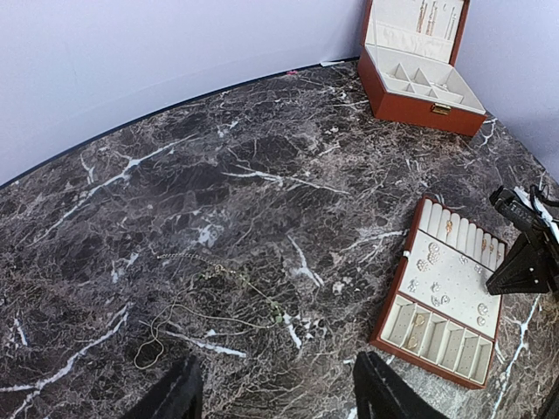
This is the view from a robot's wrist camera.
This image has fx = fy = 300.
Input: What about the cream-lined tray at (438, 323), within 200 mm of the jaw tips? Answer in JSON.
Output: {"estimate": false}
